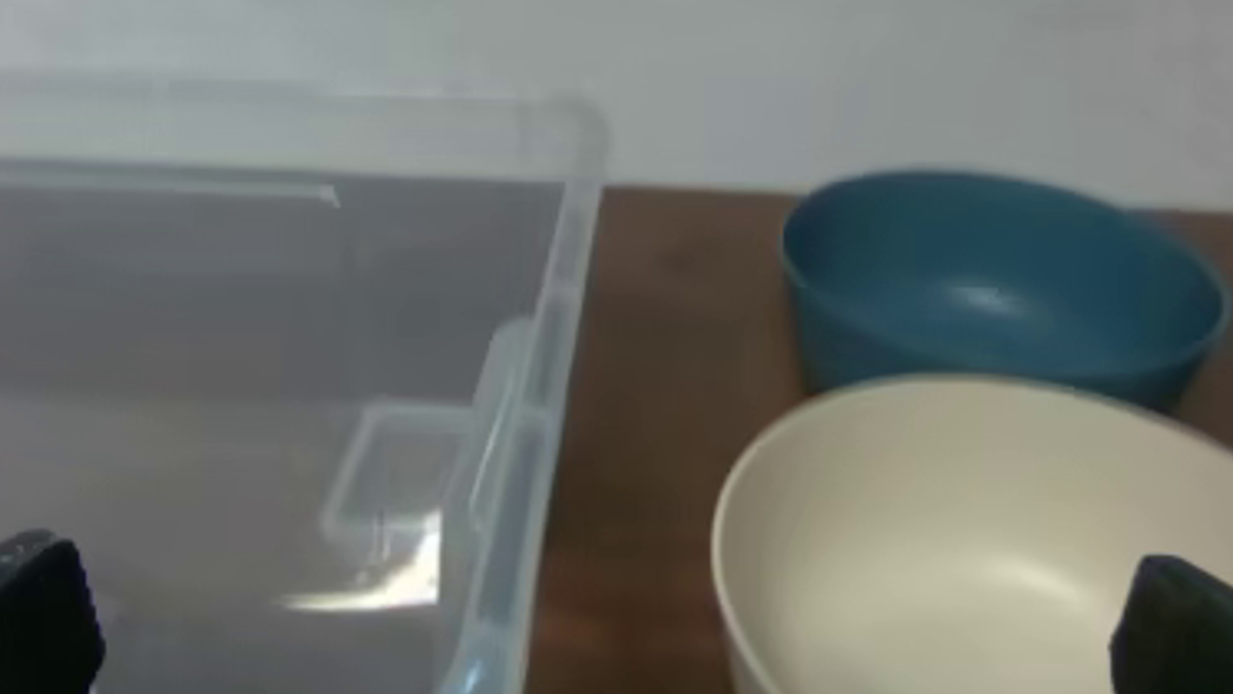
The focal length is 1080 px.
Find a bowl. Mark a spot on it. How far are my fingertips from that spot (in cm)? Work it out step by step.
Where the fingertips would meet: at (586, 637), depth ≈ 9.5 cm
Bowl: at (990, 275), depth ≈ 49.0 cm
Forward = object depth - fingertip depth = 49.0 - 9.5 = 39.5 cm
Right of the fingertips ≈ 18.4 cm
Down from the fingertips ≈ -2.0 cm
Distance = sqrt(forward^2 + right^2 + down^2) = sqrt(39.5^2 + 18.4^2 + (-2.0)^2) = 43.6 cm
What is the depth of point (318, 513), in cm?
36.6
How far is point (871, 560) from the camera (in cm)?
33.4
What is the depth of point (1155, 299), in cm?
43.0
